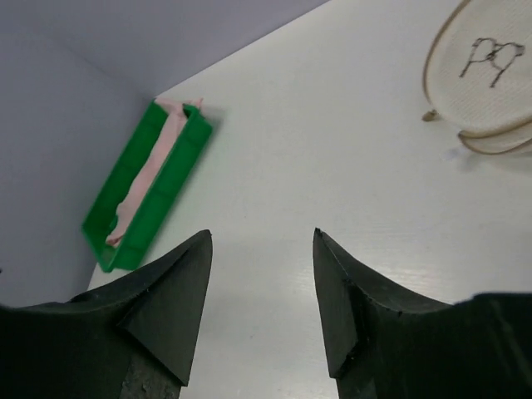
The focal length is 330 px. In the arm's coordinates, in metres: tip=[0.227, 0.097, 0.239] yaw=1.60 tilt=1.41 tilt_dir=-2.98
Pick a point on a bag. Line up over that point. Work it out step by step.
Bag: pixel (477, 74)
Spot straight below the gripper: (426, 307)
Error right in the picture: about 0.104 m
Error up in the picture: about 0.197 m
Picture right, in the arm's axes = (cos(yaw), sin(yaw)) = (cos(1.60), sin(1.60)) = (-0.029, 1.000)
Picture up, in the arm's axes = (-sin(yaw), cos(yaw)) = (-1.000, -0.029)
Move = error right * picture right + error up * picture up = 0.104 * (-0.029, 1.000) + 0.197 * (-1.000, -0.029) = (-0.200, 0.098) m
Goal = tip + move = (0.227, 0.097) + (-0.200, 0.098) = (0.027, 0.195) m
Distance to move = sqrt((-0.200)^2 + 0.098^2) = 0.223 m
Lined up before moving (within 0.02 m)? 0.223 >= 0.02, so no
